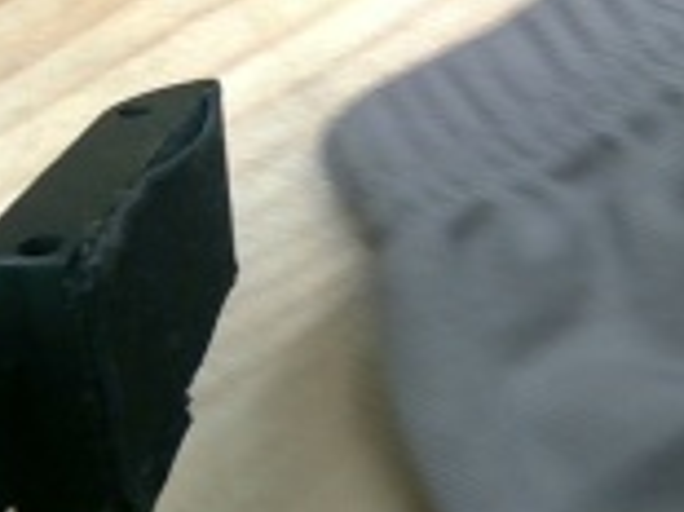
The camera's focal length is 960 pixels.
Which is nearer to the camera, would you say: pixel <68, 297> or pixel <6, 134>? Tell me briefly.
Pixel <68, 297>, I think.
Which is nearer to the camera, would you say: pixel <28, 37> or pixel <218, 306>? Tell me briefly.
Pixel <218, 306>, I think.
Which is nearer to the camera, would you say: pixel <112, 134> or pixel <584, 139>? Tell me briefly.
Pixel <112, 134>, I think.
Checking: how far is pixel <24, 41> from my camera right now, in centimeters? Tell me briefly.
Somewhere near 14.1 cm.
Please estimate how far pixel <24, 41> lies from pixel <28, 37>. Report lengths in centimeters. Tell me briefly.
~0.1 cm
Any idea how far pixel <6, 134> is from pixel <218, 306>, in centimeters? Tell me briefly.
It's about 5.5 cm.
